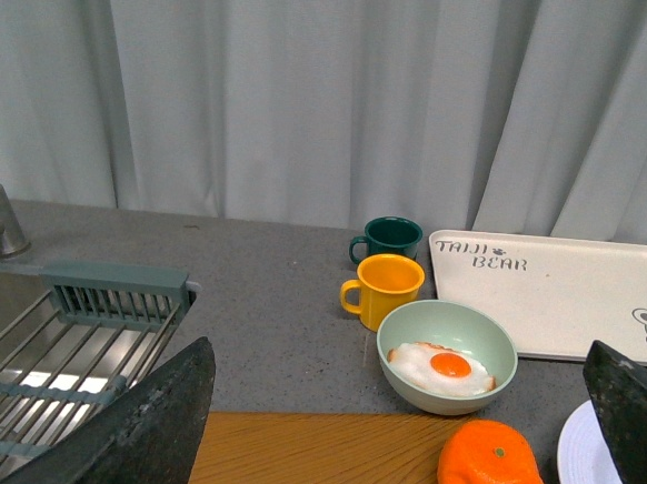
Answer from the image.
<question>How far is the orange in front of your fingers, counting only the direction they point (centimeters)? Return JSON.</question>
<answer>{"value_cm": 10.7}</answer>
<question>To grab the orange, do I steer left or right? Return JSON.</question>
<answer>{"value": "right"}</answer>
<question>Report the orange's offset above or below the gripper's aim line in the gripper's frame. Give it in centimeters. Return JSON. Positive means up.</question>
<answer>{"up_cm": -20.4}</answer>
